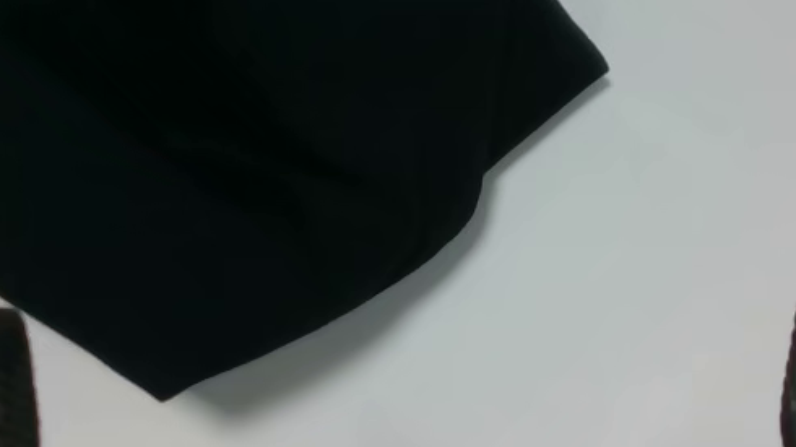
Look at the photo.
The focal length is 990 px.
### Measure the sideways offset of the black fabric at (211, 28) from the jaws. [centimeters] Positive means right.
-4.9

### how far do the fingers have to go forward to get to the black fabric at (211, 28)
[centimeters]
18.9

